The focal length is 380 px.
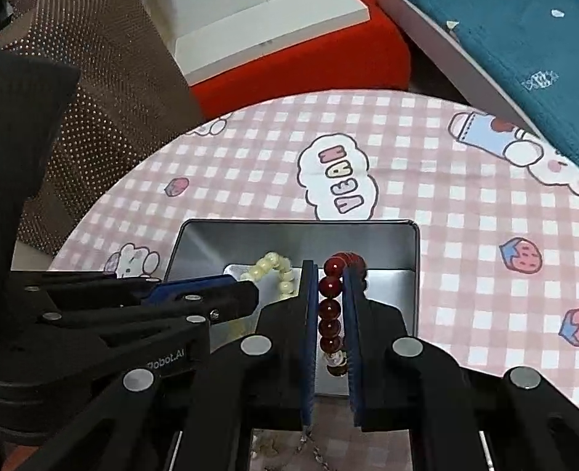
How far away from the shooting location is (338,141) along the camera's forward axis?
32.5cm

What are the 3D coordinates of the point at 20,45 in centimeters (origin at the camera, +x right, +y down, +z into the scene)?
(-46.1, -28.5, 45.5)

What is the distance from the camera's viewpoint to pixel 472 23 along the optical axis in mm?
769

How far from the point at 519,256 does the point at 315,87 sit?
1014 millimetres

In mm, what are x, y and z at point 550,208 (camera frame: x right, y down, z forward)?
(192, -13, 234)

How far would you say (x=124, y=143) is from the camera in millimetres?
652

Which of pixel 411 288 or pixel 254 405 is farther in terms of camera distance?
pixel 411 288

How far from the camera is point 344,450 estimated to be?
8.11 inches

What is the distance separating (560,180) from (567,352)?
0.135m

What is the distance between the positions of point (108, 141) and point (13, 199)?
0.632 meters

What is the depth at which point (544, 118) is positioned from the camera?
23.28 inches

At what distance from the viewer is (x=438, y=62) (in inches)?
36.39

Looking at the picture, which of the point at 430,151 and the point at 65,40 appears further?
the point at 65,40

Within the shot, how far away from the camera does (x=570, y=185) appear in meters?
0.235

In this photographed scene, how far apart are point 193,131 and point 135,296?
10.27 inches

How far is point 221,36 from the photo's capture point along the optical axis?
1.119m

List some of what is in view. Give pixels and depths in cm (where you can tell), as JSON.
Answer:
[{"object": "silver metal tin", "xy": [390, 246], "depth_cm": 22.0}, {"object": "red stool", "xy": [304, 55], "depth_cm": 102.5}, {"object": "dark red bead bracelet", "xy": [331, 307]}, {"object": "table", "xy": [514, 332], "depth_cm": 20.6}]

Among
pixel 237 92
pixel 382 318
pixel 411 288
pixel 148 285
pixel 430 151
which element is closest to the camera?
pixel 382 318
